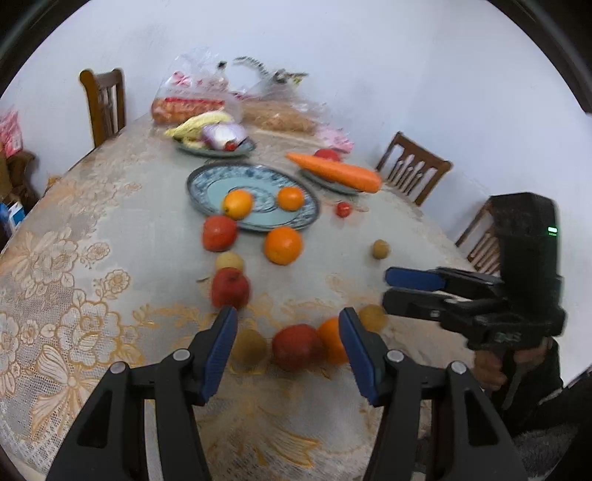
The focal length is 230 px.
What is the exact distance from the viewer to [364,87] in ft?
3.601

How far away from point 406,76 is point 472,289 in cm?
171.0

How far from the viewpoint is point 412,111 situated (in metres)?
1.215

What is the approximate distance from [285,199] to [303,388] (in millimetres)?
211

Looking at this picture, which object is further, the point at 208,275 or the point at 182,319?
the point at 208,275

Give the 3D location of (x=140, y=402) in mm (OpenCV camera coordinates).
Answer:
(-53, 55, 57)

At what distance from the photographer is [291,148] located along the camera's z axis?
0.576m

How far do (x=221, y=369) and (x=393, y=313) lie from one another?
111 millimetres

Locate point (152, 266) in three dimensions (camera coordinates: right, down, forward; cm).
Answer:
(-11.4, 1.2, 16.9)

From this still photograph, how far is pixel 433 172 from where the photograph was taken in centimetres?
97.0

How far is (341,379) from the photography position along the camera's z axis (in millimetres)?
146

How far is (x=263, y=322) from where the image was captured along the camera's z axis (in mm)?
166

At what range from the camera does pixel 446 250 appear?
1.318 feet

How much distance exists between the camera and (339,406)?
0.129 m

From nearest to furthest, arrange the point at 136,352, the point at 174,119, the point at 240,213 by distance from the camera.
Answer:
the point at 136,352
the point at 240,213
the point at 174,119

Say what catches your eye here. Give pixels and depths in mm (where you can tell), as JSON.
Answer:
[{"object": "blue-and-white patterned porcelain plate", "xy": [207, 174], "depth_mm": 290}, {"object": "lace-covered dining table", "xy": [111, 296]}]

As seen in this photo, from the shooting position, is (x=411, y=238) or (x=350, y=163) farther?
(x=350, y=163)

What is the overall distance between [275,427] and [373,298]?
16.2cm
